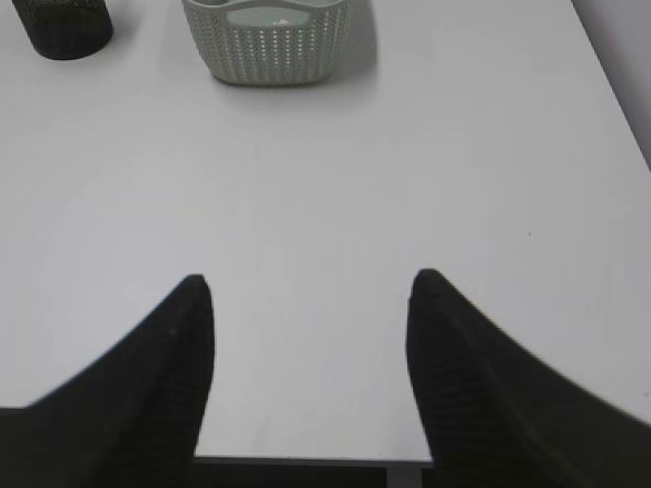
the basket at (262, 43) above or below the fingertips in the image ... above
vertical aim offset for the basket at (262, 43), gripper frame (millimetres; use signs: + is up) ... 6
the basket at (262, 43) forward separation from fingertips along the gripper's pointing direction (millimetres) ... 357
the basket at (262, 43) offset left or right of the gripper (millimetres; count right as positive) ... -35
